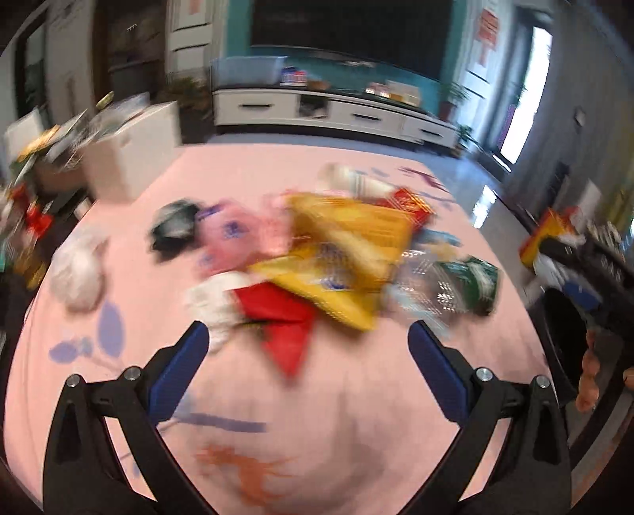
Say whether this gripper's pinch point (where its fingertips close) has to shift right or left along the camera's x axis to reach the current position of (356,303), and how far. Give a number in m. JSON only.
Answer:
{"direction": "right", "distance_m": 0.040}

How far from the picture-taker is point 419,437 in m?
0.149

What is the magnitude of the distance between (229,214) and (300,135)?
1825mm

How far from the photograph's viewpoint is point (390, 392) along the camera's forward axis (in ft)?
0.588

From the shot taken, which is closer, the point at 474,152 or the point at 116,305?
the point at 116,305

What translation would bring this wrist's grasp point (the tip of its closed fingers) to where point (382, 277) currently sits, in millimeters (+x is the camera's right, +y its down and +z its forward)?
(57, -18, 50)

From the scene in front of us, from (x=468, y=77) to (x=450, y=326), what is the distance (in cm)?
284.1

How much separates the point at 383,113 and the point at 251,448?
2138 mm

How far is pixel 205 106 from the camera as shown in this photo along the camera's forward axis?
1.561 m

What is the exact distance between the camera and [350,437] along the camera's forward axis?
151 mm

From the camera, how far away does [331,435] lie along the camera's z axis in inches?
5.98

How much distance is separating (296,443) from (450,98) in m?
2.803

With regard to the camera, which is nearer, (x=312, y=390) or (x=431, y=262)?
(x=312, y=390)

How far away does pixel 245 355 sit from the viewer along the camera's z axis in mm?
192

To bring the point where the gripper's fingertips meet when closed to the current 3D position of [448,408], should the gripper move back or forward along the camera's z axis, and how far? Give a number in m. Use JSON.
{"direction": "back", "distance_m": 0.069}

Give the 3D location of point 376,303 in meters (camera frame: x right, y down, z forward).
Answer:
(0.056, 0.039, 0.190)

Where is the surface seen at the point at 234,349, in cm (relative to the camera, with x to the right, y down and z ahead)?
(-6.3, 8.2, 19.4)

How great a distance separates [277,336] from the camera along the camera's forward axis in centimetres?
18.0

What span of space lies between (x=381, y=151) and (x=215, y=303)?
1945mm

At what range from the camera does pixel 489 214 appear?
1.382 metres

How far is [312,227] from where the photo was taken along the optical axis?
8.15 inches

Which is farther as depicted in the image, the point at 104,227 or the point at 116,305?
the point at 104,227

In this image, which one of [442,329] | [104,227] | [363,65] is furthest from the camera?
[363,65]

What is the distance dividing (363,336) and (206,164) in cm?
41.1

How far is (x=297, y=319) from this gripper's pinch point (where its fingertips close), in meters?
0.063

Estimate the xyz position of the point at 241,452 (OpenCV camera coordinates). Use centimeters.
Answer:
(-5.0, 14.9, 13.4)

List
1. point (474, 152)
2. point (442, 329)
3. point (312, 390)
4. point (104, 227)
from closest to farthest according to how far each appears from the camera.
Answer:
point (312, 390), point (442, 329), point (104, 227), point (474, 152)
